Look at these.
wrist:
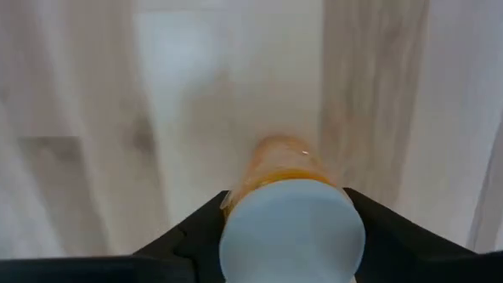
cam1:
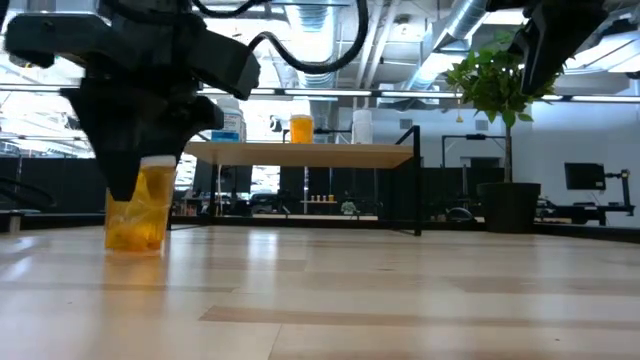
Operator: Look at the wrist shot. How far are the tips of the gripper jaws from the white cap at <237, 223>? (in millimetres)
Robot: It measures 37 millimetres.
